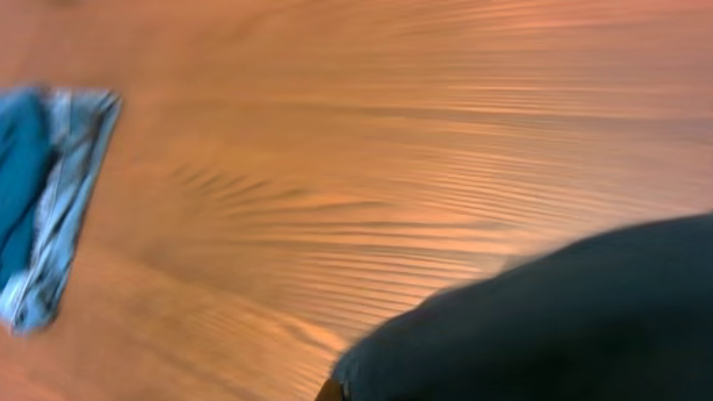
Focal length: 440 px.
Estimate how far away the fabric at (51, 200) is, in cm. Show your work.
Physical span ≈ 29.9 cm
Opposite edges: (11, 328), (86, 91)
Span in the image = √((86 - 11)² + (328 - 91)²) = 249 px
Distance = focal length · physical span / span in the image = 440 · 29.9 / 249 = 52.8 cm
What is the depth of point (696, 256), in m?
0.277
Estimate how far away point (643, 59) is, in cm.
32.9
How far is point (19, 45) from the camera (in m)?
0.771
